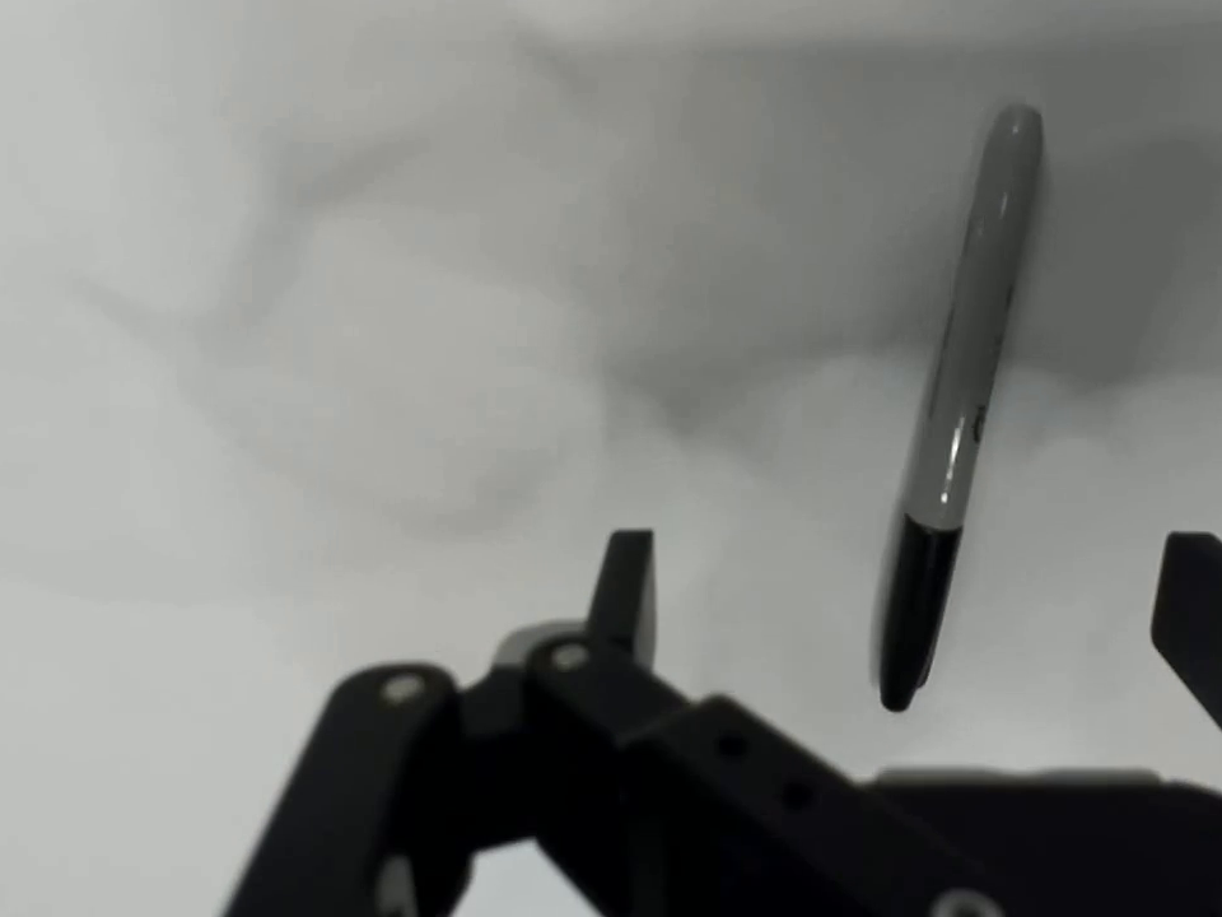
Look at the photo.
### Tell me the width of the pen in the real world. Use mm.
14 millimeters

### How far away does the pen sit from the point where this was shot (mm)?
200 millimeters

### How long is it, the pen (mm)?
142 millimeters

